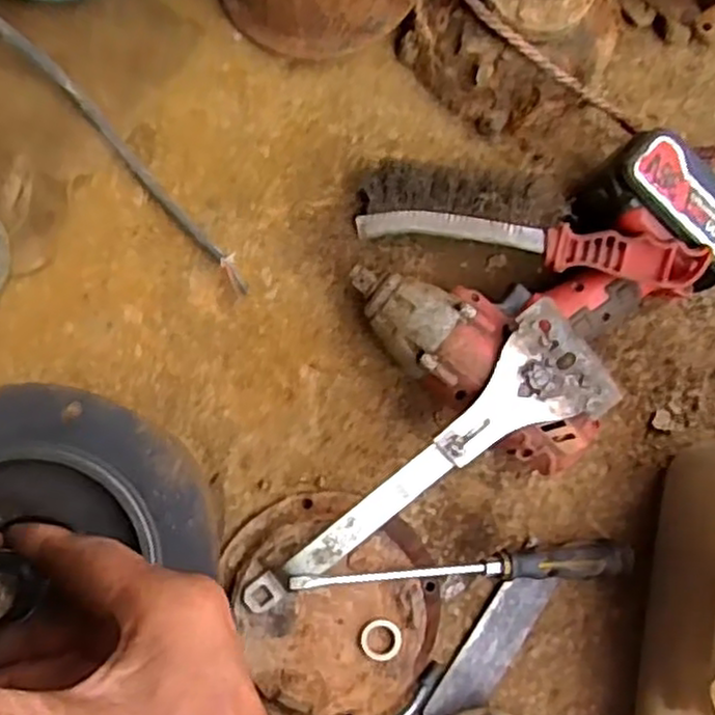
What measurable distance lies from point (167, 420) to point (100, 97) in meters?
0.22

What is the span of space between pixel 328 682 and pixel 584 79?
0.44 metres

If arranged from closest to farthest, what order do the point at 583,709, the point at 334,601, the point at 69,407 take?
1. the point at 69,407
2. the point at 334,601
3. the point at 583,709

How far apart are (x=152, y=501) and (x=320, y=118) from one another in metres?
0.33

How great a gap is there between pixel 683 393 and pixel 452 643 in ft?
0.82

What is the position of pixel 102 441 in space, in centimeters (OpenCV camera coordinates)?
(-10.4, 3.4, 30.2)

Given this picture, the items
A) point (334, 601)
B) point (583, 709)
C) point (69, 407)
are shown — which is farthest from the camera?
point (583, 709)

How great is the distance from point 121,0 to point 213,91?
0.270 ft

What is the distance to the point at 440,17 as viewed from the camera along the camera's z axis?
1.701 feet

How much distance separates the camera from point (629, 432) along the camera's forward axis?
1.793 ft

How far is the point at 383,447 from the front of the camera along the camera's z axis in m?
0.52

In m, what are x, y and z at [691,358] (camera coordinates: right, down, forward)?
(0.247, 0.001, 0.561)

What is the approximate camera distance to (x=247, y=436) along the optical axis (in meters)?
0.50

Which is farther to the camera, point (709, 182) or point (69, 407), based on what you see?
point (709, 182)

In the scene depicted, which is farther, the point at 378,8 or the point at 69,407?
the point at 378,8

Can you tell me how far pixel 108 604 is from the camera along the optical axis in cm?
22.6

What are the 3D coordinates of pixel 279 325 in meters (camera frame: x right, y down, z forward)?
(-0.053, -0.022, 0.513)

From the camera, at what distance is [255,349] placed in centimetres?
50.8

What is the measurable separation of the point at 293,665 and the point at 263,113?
0.37 meters

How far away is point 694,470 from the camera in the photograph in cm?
50.2

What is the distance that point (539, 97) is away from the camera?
20.55 inches

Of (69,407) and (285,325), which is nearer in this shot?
(69,407)

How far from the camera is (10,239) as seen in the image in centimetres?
47.6
